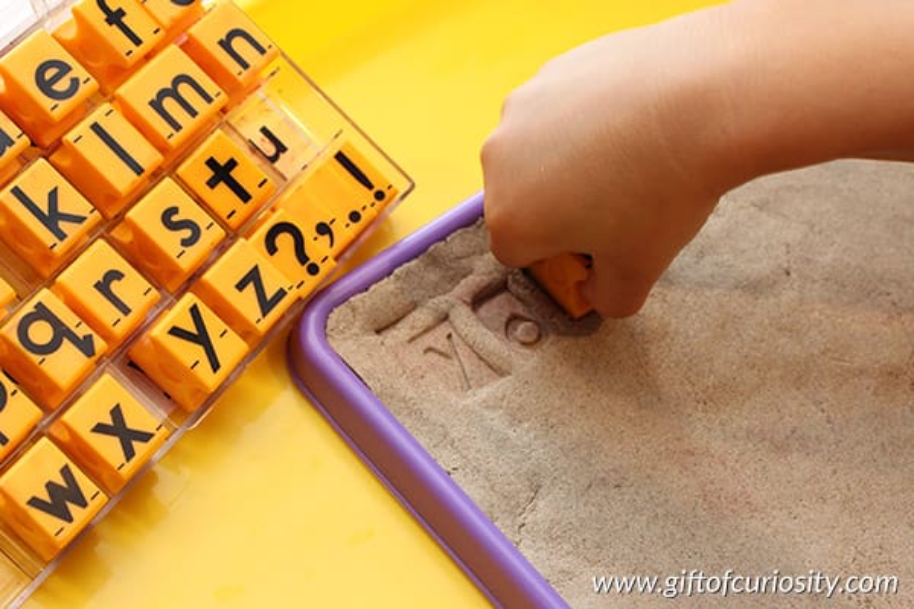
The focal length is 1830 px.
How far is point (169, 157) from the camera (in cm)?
61.1
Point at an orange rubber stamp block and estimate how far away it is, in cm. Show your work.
Pixel: (110, 433)
Edges: (73, 402), (147, 462)
Span in pixels = sqrt((147 - 73)**2 + (462 - 402)**2) = 95 px
Physical span ~ 3.0 cm
Distance = focal length * physical span / span in pixels = 1830 * 3.0 / 95 = 57.8 cm
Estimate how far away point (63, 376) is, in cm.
57.7
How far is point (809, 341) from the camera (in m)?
0.650
